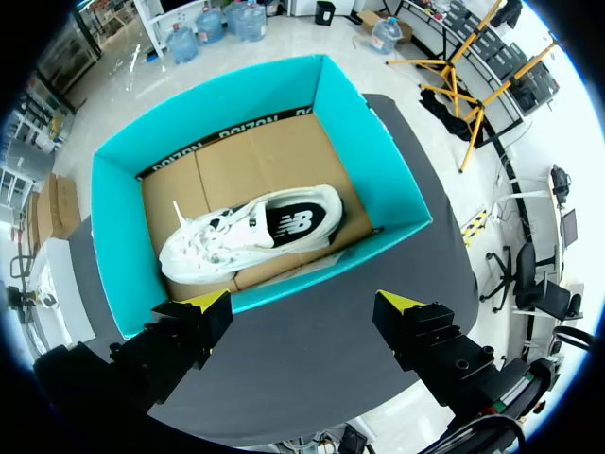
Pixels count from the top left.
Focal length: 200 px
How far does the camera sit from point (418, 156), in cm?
Looking through the camera, point (418, 156) is about 39.1 centimeters away.

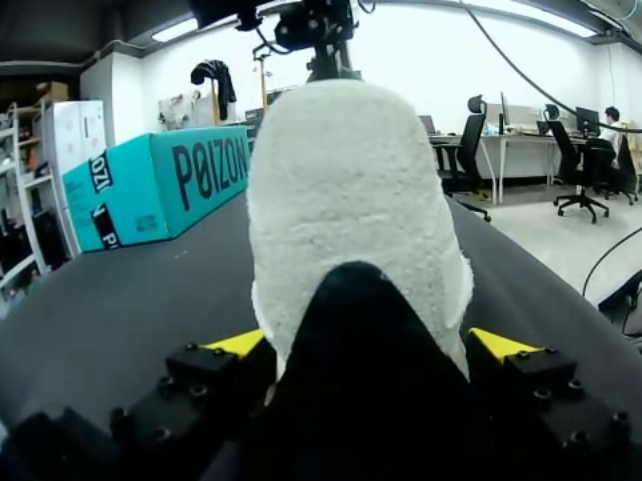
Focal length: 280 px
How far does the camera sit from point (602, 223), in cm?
Looking through the camera, point (602, 223) is about 164.9 centimeters away.

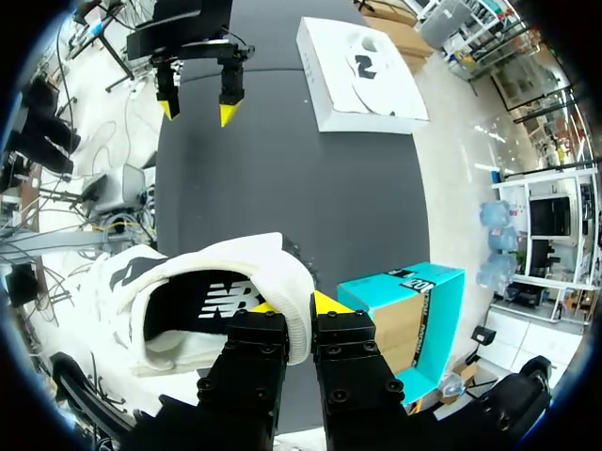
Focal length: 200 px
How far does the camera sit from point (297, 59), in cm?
Looking through the camera, point (297, 59) is about 44.0 centimeters away.

